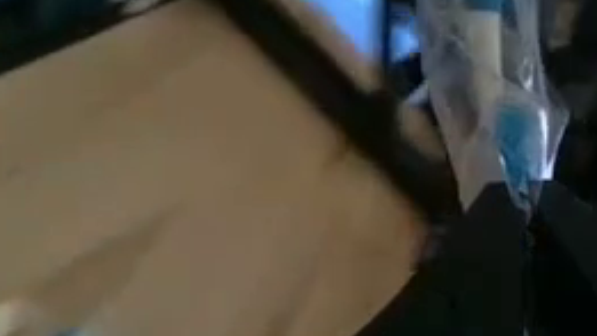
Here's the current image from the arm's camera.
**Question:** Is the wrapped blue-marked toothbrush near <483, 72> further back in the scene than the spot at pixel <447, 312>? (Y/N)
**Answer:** Y

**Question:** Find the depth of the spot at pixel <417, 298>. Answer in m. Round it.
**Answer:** roughly 0.07 metres

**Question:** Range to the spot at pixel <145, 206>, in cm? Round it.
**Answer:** roughly 47 centimetres

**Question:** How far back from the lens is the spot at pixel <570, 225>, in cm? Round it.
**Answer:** roughly 8 centimetres

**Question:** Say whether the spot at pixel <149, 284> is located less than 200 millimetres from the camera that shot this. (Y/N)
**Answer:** N

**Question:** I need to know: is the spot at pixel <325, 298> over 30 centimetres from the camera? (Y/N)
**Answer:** Y

